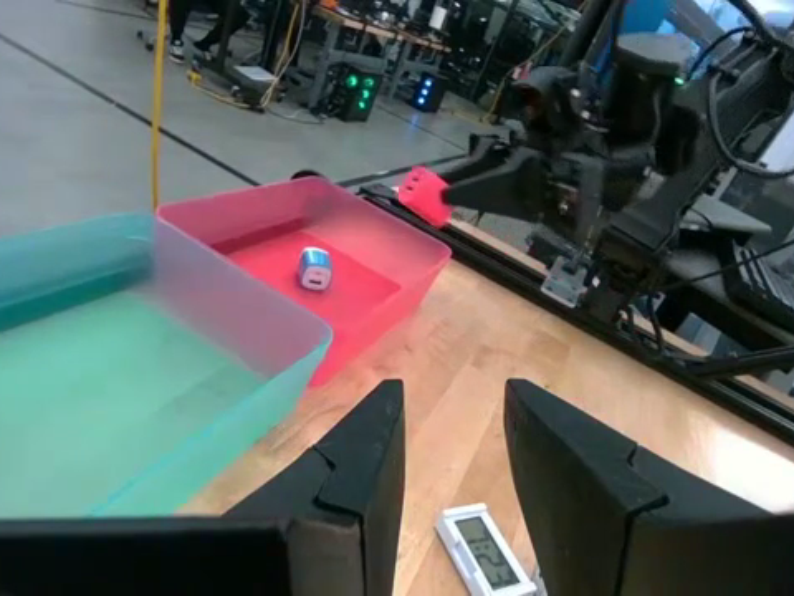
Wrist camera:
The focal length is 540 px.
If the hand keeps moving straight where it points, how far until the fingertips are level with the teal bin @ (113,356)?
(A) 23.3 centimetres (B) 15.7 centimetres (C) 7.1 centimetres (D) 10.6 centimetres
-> (A)
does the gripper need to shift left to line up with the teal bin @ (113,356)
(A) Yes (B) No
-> (A)
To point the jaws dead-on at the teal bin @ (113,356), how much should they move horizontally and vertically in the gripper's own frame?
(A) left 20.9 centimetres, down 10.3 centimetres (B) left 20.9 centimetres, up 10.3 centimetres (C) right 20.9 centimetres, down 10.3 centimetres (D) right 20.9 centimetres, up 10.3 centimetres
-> (A)
